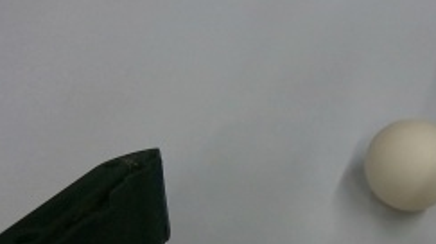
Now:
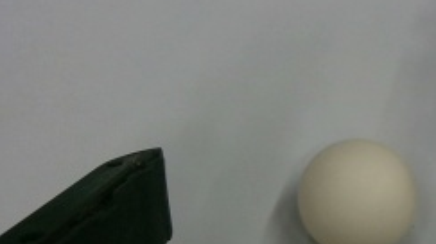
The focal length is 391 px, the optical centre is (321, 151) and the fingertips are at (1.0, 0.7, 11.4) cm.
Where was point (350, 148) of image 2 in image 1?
[406, 126]
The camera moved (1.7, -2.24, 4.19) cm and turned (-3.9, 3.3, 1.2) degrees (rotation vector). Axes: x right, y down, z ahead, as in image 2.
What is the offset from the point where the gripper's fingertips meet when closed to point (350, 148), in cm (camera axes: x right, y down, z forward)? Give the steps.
In image 1: (406, 126)
Lens distortion: small
Without the rotation = (406, 126) rotated by (3.9, -3.3, -1.2) degrees = (382, 98)
Disparity in y = 98 - 148 = -50 px
Pixels from centre = 98 - 151 = -53 px
Depth = (focal length * move down - pixels from centre * move ahead) / disparity = (391 * (-2.24) - (-53) * 4.19) / (-50) = (-875.84 - (-222.07)) / (-50) = -653.77 / (-50) = 13.1 cm
Right of the camera = (x - centre x) * depth / focal length = (350 - 321) * 13.1 / 391 = 1.0 cm
Down from the camera = (y - centre y) * depth / focal length = (148 - 151) * 13.1 / 391 = -0.1 cm
Offset = (right, down, depth) - fingertips = (1.0, -0.1, 13.1) - (1.0, 0.7, 11.4) = (0.0, -0.8, 1.7) cm
Is that point where the fingertips would close? no
